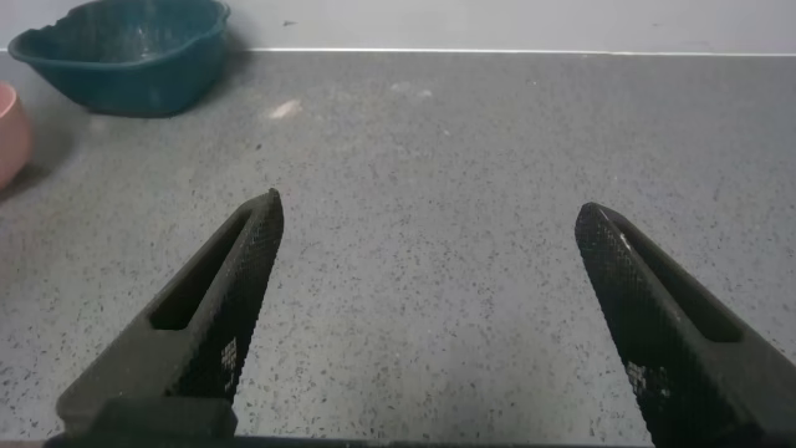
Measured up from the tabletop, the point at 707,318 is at 183 millimetres.
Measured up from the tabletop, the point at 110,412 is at 192 millimetres.
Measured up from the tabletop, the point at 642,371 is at 168 millimetres.
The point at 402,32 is 27 millimetres above the tabletop.
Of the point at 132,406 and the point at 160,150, the point at 160,150 is lower.
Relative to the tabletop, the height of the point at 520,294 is 0 millimetres.
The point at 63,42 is 63 millimetres above the tabletop.
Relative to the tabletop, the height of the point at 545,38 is 20 millimetres.
